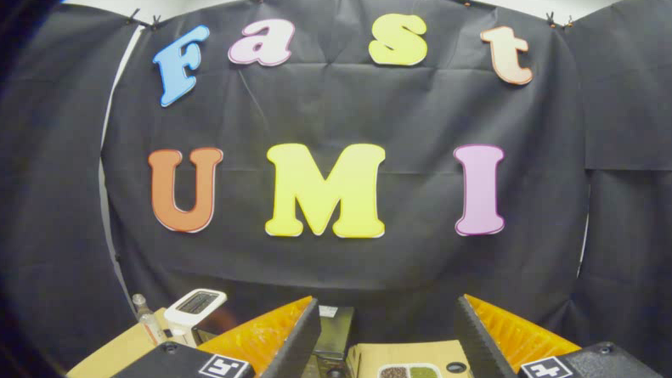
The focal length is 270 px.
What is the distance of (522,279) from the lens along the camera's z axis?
0.672 m

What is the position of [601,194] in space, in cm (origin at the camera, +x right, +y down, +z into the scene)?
(82.4, 1.2, 55.7)

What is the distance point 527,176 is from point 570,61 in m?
0.577

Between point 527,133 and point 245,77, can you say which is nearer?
point 527,133

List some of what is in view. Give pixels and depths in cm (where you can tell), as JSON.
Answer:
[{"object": "dark toaster oven", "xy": [334, 357], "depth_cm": 40.8}, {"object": "white appliance", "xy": [195, 307], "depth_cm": 61.6}, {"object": "small bottle", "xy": [145, 319]}]

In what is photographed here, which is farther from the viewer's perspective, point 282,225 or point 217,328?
point 282,225

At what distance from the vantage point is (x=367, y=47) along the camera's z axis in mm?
774

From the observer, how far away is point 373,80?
776 mm

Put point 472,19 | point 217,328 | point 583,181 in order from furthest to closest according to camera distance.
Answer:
point 472,19
point 583,181
point 217,328

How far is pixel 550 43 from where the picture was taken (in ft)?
2.063

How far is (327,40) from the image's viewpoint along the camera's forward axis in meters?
0.788

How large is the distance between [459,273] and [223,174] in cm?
80.7

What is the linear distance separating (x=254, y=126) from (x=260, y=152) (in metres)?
0.097

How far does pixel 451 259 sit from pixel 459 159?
1.112 feet

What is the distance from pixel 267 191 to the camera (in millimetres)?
816

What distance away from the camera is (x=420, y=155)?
75.7 cm

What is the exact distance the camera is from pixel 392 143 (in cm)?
77.8

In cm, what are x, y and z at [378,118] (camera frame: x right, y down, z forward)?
(11.9, -24.0, 78.0)
